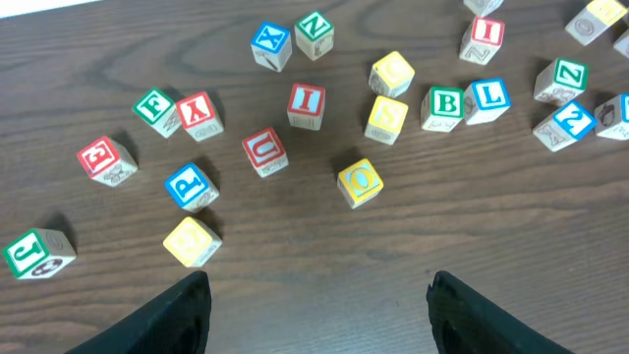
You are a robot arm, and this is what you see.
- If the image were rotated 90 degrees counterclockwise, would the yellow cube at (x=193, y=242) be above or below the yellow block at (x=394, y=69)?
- Below.
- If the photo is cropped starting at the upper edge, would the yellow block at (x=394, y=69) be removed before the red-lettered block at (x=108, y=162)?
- Yes.
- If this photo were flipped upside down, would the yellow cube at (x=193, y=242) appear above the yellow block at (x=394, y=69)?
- Yes.
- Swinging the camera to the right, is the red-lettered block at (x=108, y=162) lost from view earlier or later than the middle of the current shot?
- Earlier.
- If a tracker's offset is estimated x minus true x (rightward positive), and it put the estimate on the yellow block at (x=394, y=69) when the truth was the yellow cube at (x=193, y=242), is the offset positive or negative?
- Positive.
